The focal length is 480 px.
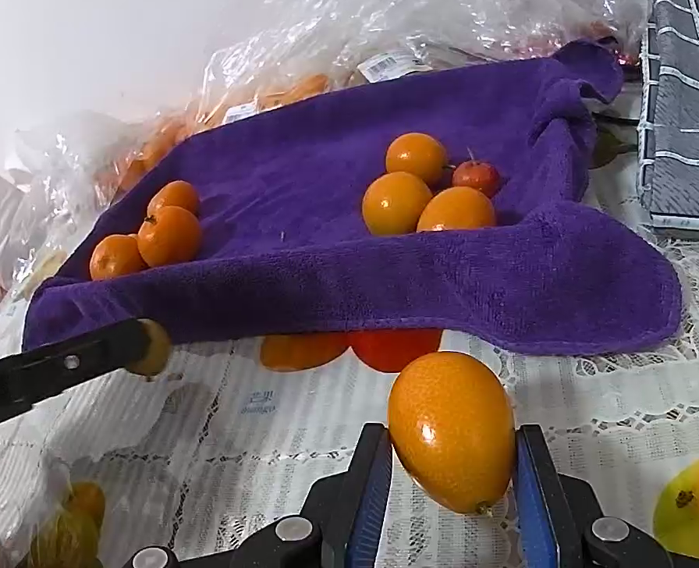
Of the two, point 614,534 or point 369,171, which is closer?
point 614,534

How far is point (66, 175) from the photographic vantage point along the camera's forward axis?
451 mm

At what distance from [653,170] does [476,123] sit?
138mm

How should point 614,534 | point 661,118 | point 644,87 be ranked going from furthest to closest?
point 644,87 > point 661,118 > point 614,534

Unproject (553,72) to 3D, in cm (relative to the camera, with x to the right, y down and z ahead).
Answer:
(11.8, -13.2, 25.4)

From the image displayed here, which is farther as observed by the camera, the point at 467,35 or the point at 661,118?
the point at 467,35

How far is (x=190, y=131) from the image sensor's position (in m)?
0.50

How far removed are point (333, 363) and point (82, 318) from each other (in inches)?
7.67

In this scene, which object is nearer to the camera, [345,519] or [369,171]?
[345,519]

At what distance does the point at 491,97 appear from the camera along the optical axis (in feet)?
0.97

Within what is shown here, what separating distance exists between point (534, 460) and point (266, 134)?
355mm

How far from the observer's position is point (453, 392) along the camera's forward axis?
0.363 ft

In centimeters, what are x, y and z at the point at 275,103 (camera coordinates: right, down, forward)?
(-7.4, -16.7, 42.5)

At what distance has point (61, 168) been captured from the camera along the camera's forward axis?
44.8 cm

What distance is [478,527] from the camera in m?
0.12

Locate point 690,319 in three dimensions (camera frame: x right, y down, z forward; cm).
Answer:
(11.8, 1.1, 13.7)

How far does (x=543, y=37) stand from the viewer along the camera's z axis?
31.3cm

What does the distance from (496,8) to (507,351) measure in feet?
1.02

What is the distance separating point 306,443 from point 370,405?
0.03 m

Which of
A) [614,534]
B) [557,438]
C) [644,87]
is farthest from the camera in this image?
[644,87]

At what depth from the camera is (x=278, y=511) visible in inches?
5.82

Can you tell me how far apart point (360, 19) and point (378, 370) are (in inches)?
14.51

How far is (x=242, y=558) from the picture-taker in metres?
0.07
